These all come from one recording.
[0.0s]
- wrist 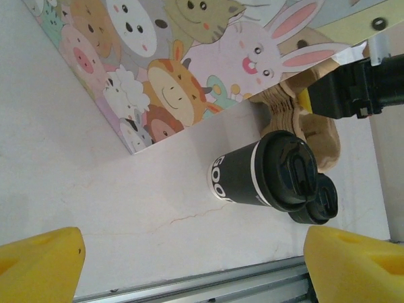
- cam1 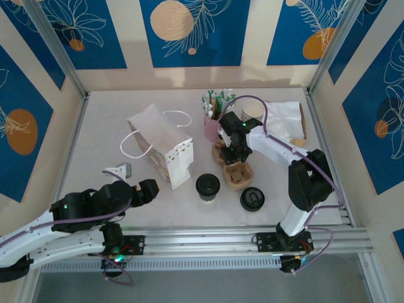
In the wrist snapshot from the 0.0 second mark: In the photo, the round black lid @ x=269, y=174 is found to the right of the gripper.
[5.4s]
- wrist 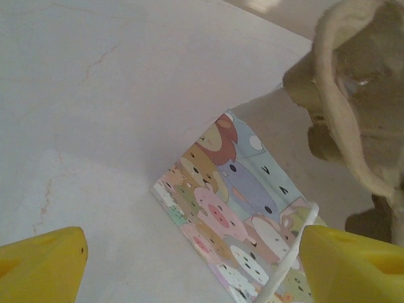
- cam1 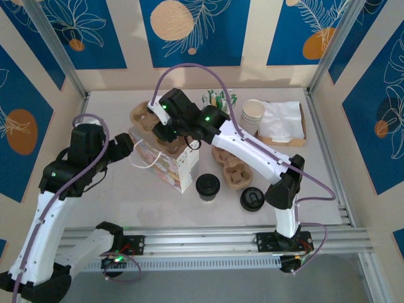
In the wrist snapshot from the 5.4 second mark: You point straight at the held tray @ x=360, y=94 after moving 11.5 cm right and 2.3 cm up.
